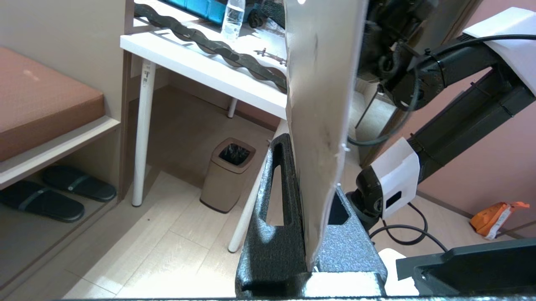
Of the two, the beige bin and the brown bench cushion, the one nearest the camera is the brown bench cushion.
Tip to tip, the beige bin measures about 14 inches.
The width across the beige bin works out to 7 inches.
